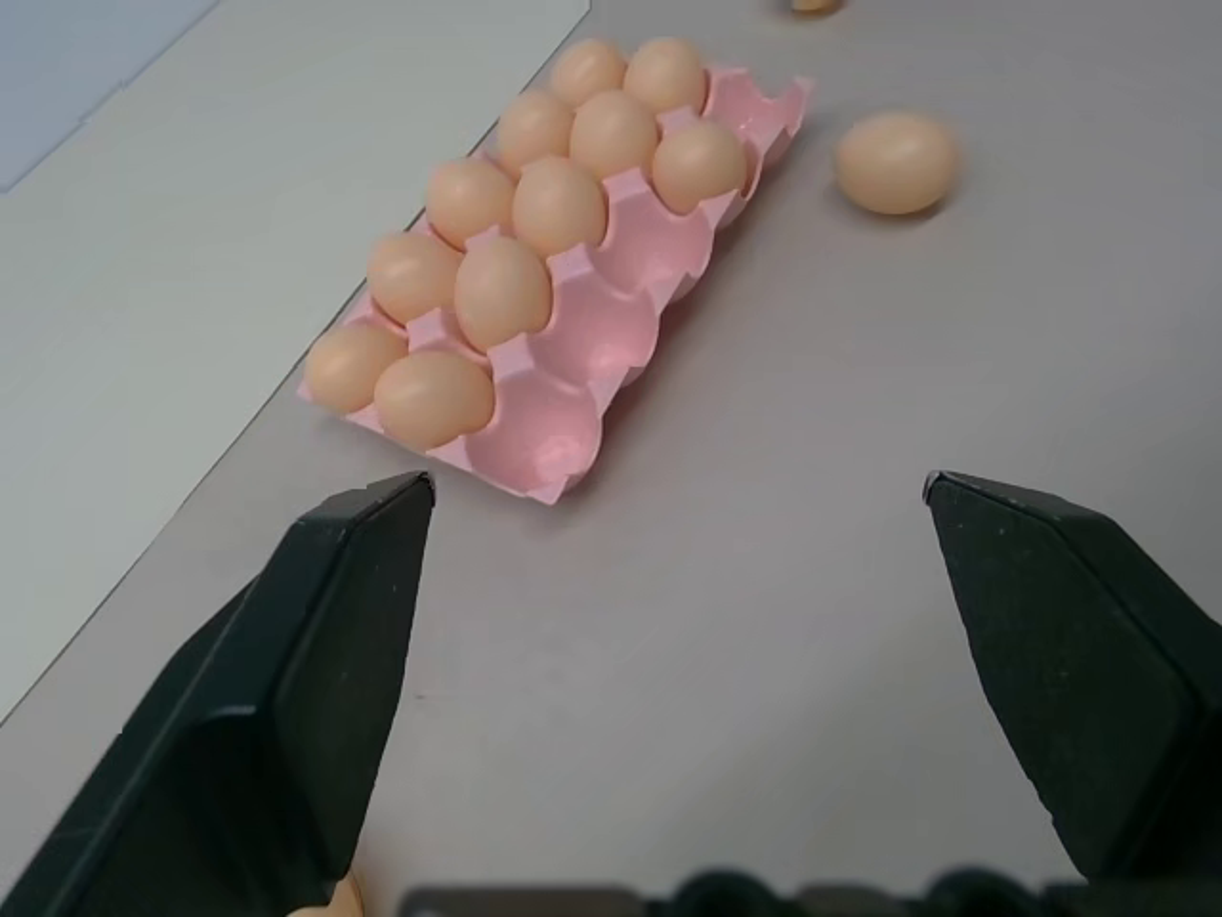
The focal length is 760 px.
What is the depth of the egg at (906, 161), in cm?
27.6
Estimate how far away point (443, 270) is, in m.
0.31
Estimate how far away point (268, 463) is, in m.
0.34
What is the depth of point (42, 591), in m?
0.33
